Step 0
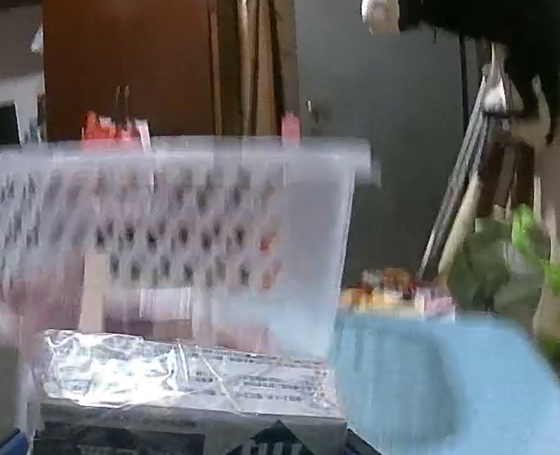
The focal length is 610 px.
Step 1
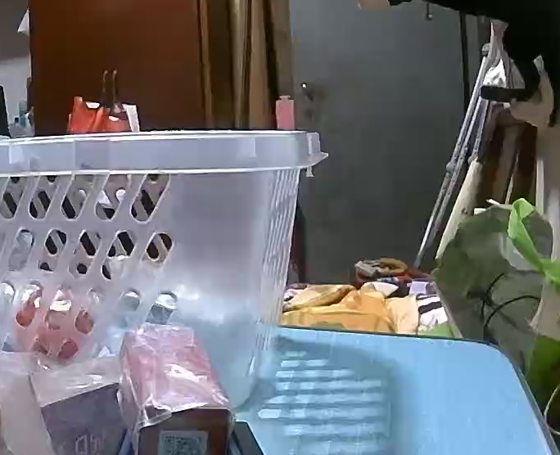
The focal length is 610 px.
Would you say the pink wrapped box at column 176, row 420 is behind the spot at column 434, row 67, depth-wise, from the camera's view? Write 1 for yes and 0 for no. 0
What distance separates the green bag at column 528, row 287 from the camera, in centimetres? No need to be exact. 91 cm
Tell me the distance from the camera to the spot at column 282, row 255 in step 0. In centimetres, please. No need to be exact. 34 cm
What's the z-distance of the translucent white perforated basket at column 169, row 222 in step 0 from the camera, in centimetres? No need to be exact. 34 cm
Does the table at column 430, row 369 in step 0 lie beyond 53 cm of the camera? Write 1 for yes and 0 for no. 0
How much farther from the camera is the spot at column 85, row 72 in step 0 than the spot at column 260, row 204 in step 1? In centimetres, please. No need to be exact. 229 cm
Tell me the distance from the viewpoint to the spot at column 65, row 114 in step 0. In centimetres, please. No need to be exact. 258 cm
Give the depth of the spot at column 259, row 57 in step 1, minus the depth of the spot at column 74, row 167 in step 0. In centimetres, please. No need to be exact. 237 cm
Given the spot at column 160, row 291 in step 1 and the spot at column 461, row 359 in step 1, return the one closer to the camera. the spot at column 160, row 291 in step 1
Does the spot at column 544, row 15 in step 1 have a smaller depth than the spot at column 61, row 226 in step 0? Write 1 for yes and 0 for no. 0
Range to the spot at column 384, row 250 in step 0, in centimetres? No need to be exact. 280 cm
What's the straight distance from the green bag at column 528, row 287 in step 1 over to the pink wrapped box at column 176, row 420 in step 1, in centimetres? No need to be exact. 90 cm
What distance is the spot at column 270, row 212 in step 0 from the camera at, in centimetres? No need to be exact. 33 cm
